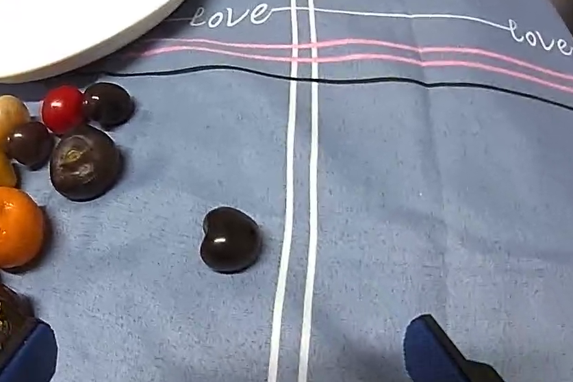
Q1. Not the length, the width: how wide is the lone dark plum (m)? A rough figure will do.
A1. 0.03 m.

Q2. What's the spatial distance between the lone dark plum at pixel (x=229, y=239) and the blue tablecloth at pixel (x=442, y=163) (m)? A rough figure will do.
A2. 0.12 m.

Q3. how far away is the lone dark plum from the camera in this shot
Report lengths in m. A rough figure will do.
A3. 0.20 m.

